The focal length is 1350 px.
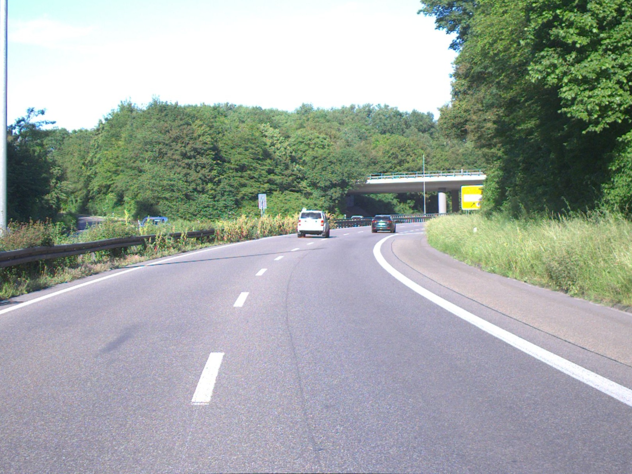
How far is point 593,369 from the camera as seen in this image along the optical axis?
1410 cm

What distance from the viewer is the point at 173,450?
8908 millimetres

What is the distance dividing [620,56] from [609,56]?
298 millimetres

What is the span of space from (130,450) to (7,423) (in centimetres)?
152

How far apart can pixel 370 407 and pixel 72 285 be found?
18002mm

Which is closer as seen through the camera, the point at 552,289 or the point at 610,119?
the point at 552,289

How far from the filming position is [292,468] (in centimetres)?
834

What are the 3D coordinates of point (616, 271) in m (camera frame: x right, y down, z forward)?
(5.63, 0.64, 25.39)

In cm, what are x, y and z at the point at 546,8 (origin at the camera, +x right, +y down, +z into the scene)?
(620, -611, 3645)

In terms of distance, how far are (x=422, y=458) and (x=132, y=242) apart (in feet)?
114

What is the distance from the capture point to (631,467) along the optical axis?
8576mm

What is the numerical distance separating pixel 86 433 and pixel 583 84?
98.5 feet

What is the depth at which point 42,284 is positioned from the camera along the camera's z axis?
2632 cm

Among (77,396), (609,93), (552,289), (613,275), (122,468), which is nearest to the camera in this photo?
(122,468)

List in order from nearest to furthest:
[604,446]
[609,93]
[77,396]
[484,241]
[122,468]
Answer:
[122,468] < [604,446] < [77,396] < [609,93] < [484,241]

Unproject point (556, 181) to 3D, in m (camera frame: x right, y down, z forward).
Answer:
(10.21, -2.32, 57.61)

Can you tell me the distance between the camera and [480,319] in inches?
813

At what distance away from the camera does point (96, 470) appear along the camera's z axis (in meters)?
8.13

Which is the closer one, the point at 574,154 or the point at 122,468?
the point at 122,468

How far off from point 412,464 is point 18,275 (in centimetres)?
2063

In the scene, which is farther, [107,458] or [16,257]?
[16,257]

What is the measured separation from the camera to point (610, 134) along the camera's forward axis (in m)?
44.2

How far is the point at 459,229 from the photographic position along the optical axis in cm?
5883
